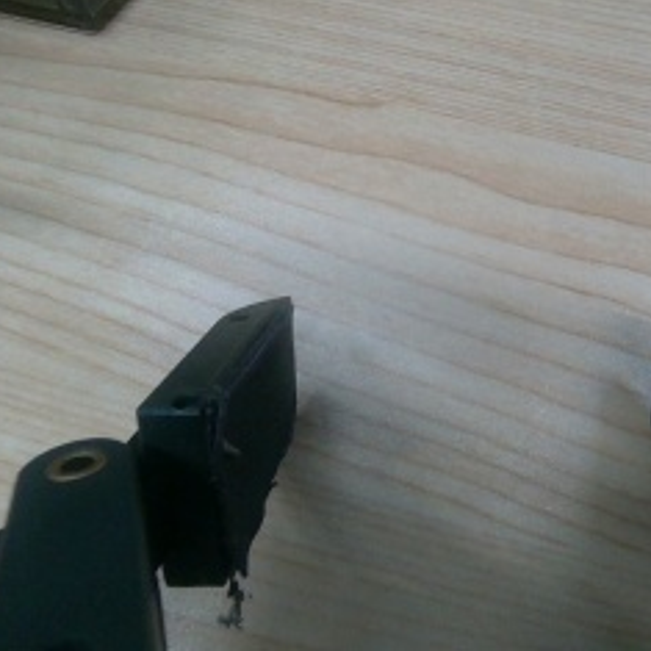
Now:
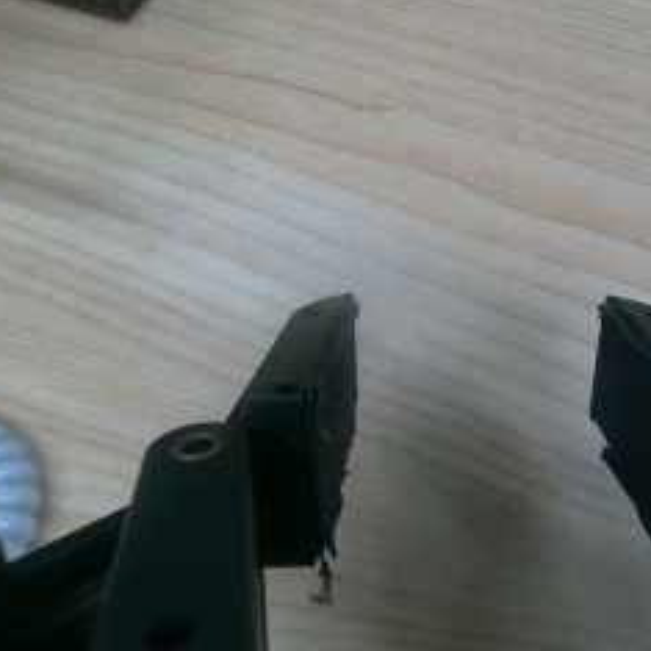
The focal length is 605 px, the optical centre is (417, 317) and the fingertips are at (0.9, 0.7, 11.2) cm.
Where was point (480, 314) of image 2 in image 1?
[492, 319]
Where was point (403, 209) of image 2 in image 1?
[400, 208]
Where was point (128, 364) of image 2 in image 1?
[81, 394]
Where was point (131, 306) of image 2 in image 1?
[88, 327]
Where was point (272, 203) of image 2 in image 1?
[252, 209]
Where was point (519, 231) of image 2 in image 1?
[535, 226]
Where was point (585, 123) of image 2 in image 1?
[604, 108]
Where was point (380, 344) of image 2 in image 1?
[375, 359]
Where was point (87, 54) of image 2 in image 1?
[55, 66]
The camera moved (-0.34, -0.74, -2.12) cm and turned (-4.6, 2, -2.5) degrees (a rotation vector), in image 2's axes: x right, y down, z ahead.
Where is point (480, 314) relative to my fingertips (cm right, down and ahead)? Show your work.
In image 1: (492, 319)
Lens distortion: small
Corrected for the turn = (492, 319) rotated by (4.6, -2, 2.5) degrees = (472, 273)
Shift in y = 273 - 314 = -41 px
Pixels from centre = 273 - 317 = -44 px
Depth = (focal length × move down - pixels from centre × move ahead) / shift = (605 × (-0.74) - (-44) × (-2.12)) / (-41) = (-447.7 - 93.28) / (-41) = -540.98 / (-41) = 13.2 cm
Right of the camera = (x - centre x) × depth / focal length = (480 - 417) × 13.2 / 605 = 1.4 cm
Down from the camera = (y - centre y) × depth / focal length = (314 - 317) × 13.2 / 605 = -0.1 cm
Offset = (right, down, depth) - fingertips = (1.4, -0.1, 13.2) - (0.9, 0.7, 11.2) = (0.5, -0.8, 2.0) cm
Between the fingers? no
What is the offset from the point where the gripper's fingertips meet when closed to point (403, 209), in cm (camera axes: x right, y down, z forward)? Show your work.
In image 1: (400, 208)
Lens distortion: small
Corrected for the turn = (400, 208) rotated by (4.6, -2, 2.5) degrees = (384, 156)
Shift in y = 156 - 209 = -53 px
Pixels from centre = 156 - 317 = -161 px
Depth = (focal length × move down - pixels from centre × move ahead) / shift = (605 × (-0.74) - (-161) × (-2.12)) / (-53) = (-447.7 - 341.32) / (-53) = -789.02 / (-53) = 14.9 cm
Right of the camera = (x - centre x) × depth / focal length = (403 - 417) × 14.9 / 605 = -0.3 cm
Down from the camera = (y - centre y) × depth / focal length = (209 - 317) × 14.9 / 605 = -2.7 cm
Offset = (right, down, depth) - fingertips = (-0.3, -2.7, 14.9) - (0.9, 0.7, 11.2) = (-1.2, -3.4, 3.7) cm
Between the fingers? no
